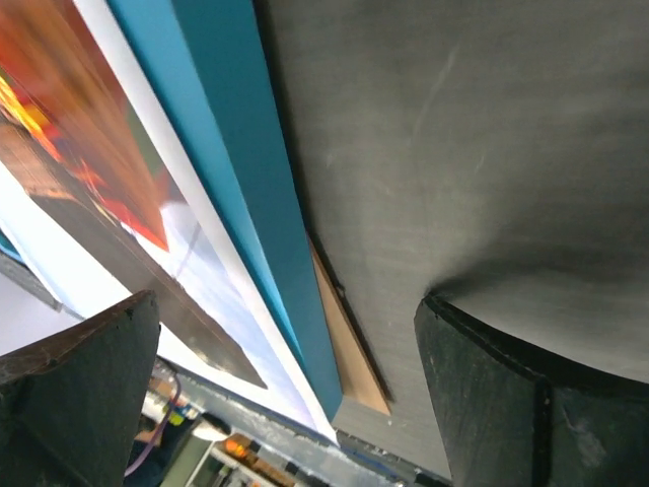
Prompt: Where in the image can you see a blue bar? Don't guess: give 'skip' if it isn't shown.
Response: (236,203)

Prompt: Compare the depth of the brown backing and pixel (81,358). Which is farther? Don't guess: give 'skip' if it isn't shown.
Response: the brown backing

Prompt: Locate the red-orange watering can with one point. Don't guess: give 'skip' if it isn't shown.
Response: skip

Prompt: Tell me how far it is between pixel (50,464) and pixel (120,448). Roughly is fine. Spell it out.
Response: four centimetres

